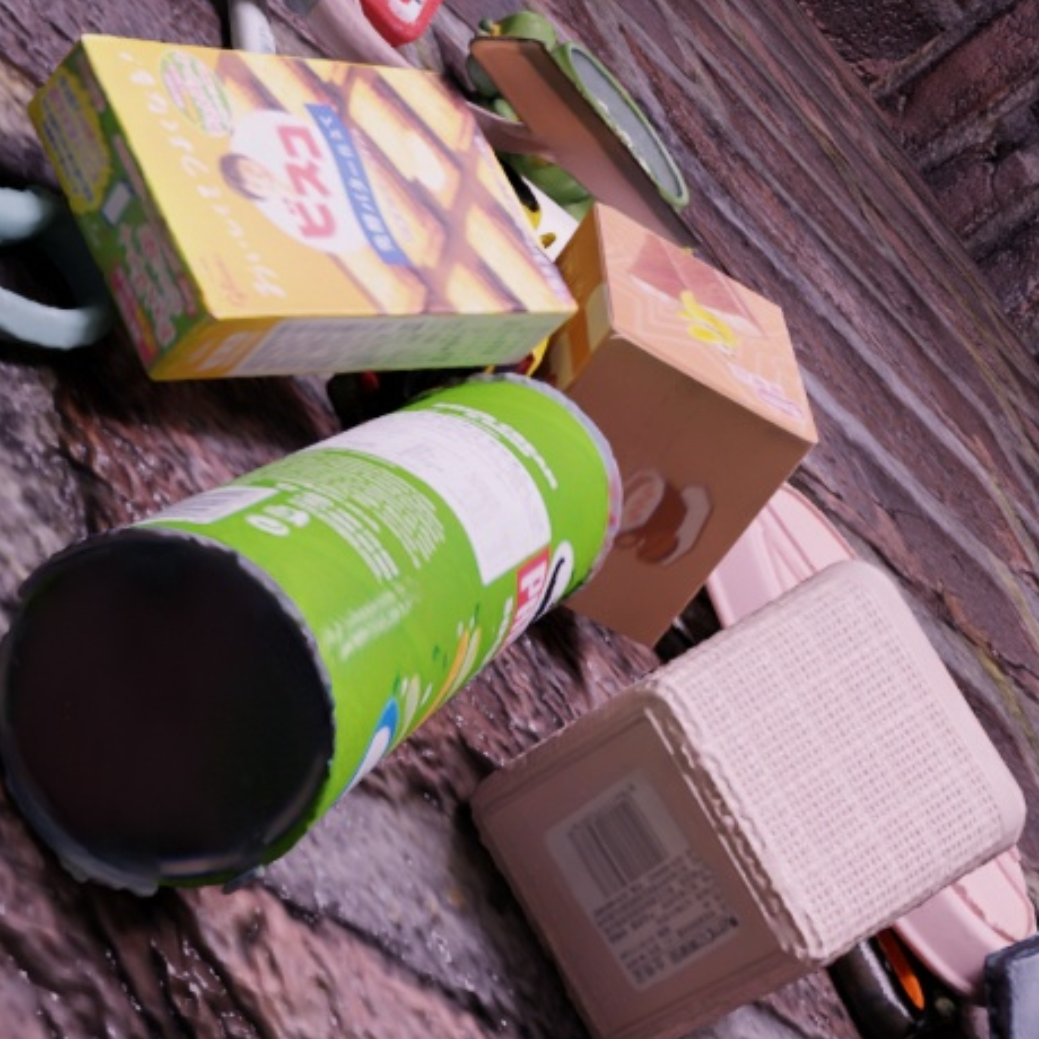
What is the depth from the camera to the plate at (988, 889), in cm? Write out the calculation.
Edges: (754, 520), (999, 950)
Real span across the view ≈ 19.3 cm
Span in pixels = √((999 - 754)² + (950 - 520)²) = 495 px
Focal length ≈ 2070 px
Distance = focal length · real span / span in pixels = 2070 · 19.3 / 495 = 80.7 cm
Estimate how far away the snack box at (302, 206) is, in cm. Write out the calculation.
Edges: (31, 103), (573, 309)
Real span across the view ≈ 15.5 cm
Span in pixels = √((573 - 31)² + (309 - 103)²) = 580 px
Distance = focal length · real span / span in pixels = 2070 · 15.5 / 580 = 55.3 cm
